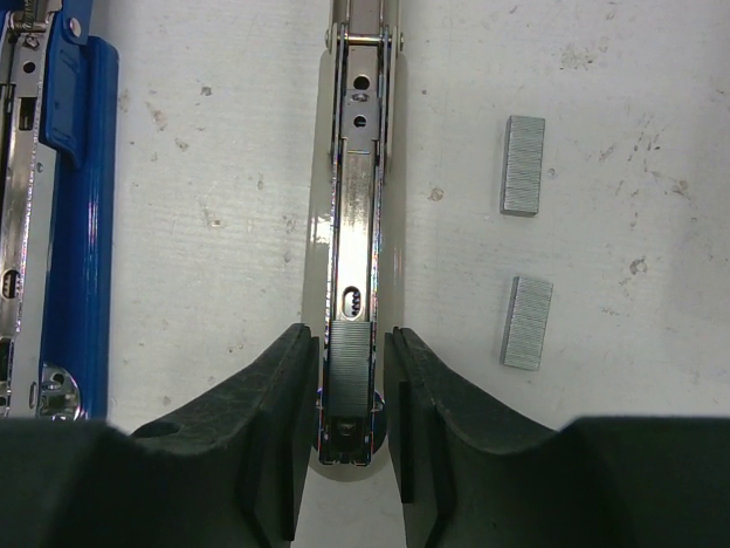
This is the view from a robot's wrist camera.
Query: For this image, determine the depth of the opened grey stapler at (359, 169).
A) 0.06 m B) 0.04 m C) 0.10 m D) 0.16 m
Result: D
Query: For this image, determine the depth of the staple strip at (350, 360).
A) 0.50 m B) 0.15 m C) 0.08 m D) 0.28 m
Result: B
Query: For this image, determine the depth of the surface at (427, 43).
A) 0.11 m B) 0.19 m
Result: B
